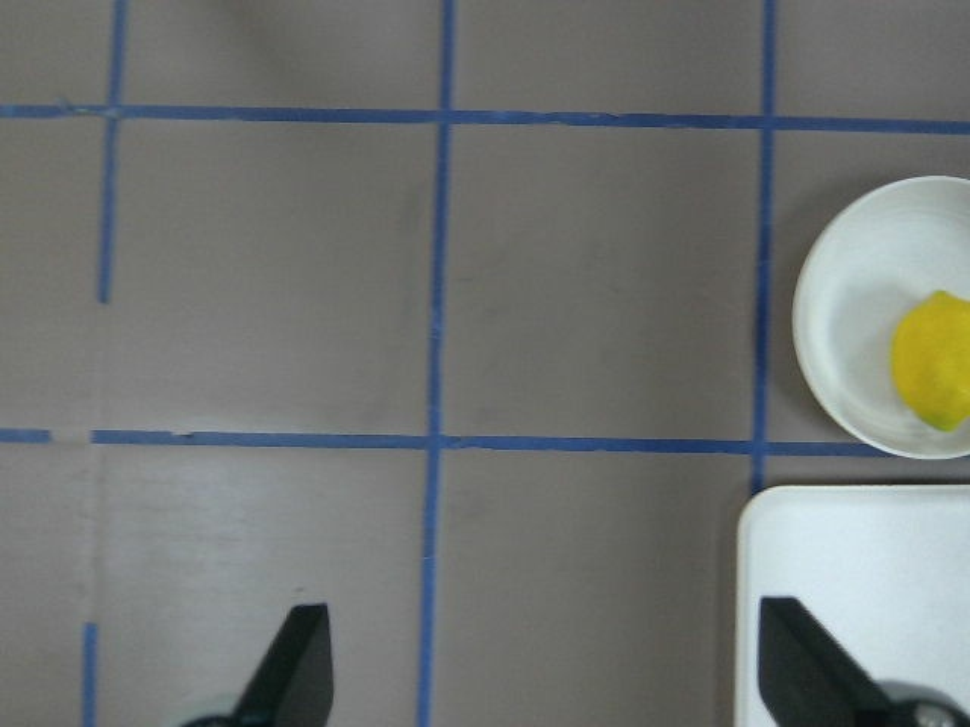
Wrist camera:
<question>How much farther forward along the approach axis is the lemon near 931,341 than the fingertips?
(a) 31.2 centimeters
(b) 51.7 centimeters</question>
<answer>(a)</answer>
<question>In tool terms, how much left/right and up/down until the tool tip points at the lemon near 931,341?
(a) left by 28.0 centimeters, up by 3.8 centimeters
(b) right by 28.0 centimeters, down by 3.8 centimeters
(c) right by 28.0 centimeters, up by 3.8 centimeters
(d) left by 28.0 centimeters, down by 3.8 centimeters</question>
<answer>(c)</answer>
